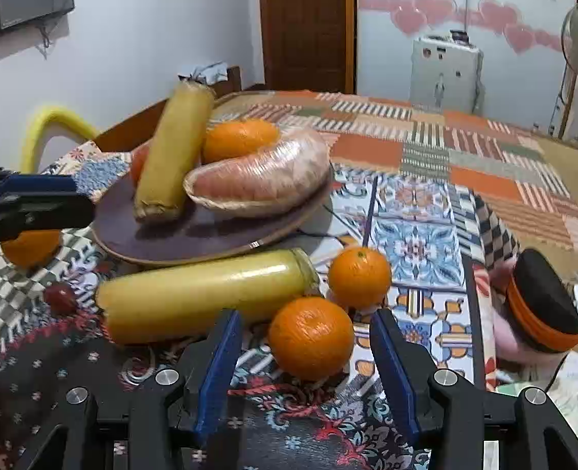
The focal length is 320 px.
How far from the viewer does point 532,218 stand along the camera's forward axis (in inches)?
20.63

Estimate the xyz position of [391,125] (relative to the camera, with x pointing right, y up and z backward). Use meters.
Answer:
(0.321, 0.351, -0.930)

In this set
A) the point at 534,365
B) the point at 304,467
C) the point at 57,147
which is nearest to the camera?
the point at 304,467

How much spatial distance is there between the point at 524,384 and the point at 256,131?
0.38m

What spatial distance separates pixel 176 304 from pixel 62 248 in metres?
0.17

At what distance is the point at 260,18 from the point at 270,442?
304.0 cm

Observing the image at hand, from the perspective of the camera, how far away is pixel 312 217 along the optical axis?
236 mm

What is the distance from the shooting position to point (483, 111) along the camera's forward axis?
165.7cm

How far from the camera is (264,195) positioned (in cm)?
20.4

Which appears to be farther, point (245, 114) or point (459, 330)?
point (245, 114)

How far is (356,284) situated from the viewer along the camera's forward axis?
153 millimetres

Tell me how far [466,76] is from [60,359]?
179.5 cm

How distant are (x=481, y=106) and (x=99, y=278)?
217.2 cm

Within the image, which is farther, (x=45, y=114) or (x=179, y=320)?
(x=45, y=114)

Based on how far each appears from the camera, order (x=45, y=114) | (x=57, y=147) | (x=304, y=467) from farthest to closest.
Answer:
1. (x=57, y=147)
2. (x=45, y=114)
3. (x=304, y=467)

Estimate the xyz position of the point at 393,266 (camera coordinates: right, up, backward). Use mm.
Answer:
(65, -20, -189)

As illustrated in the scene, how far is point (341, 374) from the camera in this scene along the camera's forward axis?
0.448 feet

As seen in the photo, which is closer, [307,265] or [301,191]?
[307,265]

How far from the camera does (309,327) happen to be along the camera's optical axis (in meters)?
0.12

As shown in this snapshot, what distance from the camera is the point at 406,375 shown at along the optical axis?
77 mm

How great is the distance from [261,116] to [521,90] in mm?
1695

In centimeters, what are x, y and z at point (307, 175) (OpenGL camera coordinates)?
(1.2, 3.9, -20.9)

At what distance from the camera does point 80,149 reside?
693mm
